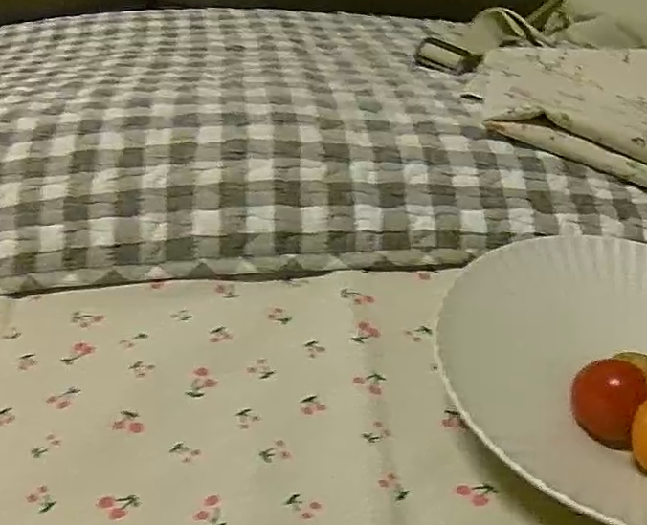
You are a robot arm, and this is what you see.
[request] How much distance separates the camera from the surface at x=478, y=389?
(1) 22 in
(2) 11 in
[reply] (2) 11 in
[request] how far the surface at x=615, y=287 from the surface at x=270, y=32
(1) 19 in
(2) 40 in
[reply] (1) 19 in
[request] Please tell me the depth of the surface at x=615, y=287 as seen from the camera.
(1) 7 in
(2) 15 in
(3) 31 in
(4) 67 in
[reply] (2) 15 in
[request] Tell me the distance from the viewpoint to the surface at x=130, y=338.
(1) 15 in
(2) 1 in
(3) 3 in
(4) 7 in
[reply] (1) 15 in
[request] Give me the depth of the surface at x=270, y=32.
(1) 43 in
(2) 12 in
(3) 29 in
(4) 19 in
[reply] (3) 29 in
[request] what is distance of the surface at x=99, y=421 to the camera
(1) 31 in
(2) 48 in
(3) 12 in
(4) 20 in
[reply] (3) 12 in
[request] So is the surface at x=377, y=420 further from the camera than 9.6 in, would you say?
(1) No
(2) Yes
[reply] (2) Yes
